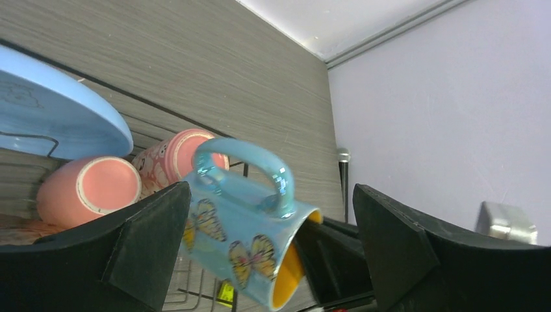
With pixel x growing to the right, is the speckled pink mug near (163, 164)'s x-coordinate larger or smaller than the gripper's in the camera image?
smaller
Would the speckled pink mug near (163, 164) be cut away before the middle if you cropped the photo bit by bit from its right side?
no
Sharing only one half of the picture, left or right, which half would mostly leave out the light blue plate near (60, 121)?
right
